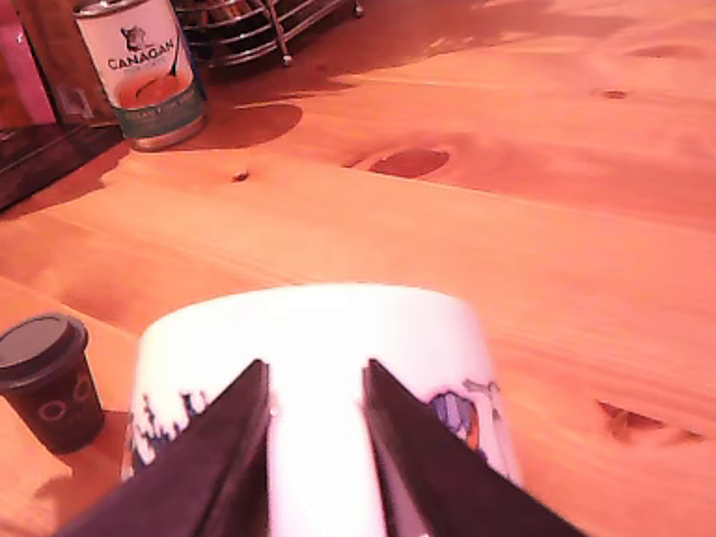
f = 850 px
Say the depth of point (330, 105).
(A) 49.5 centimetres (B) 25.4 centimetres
A
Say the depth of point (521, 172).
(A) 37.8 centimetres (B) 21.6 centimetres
A
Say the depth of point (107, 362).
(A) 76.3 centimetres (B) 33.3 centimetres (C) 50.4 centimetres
B
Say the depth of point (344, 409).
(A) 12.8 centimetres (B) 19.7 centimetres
A
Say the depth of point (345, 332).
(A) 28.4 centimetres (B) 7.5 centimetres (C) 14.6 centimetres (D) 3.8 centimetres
C
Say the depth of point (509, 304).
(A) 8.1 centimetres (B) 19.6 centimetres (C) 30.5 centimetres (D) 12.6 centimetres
C
